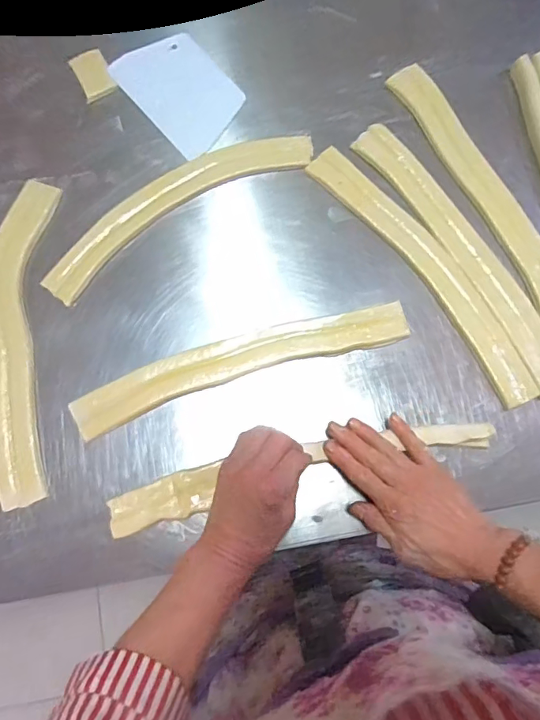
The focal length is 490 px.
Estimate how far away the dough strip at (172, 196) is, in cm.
53.2
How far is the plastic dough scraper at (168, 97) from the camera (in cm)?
56.4
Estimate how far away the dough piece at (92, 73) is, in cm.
56.4
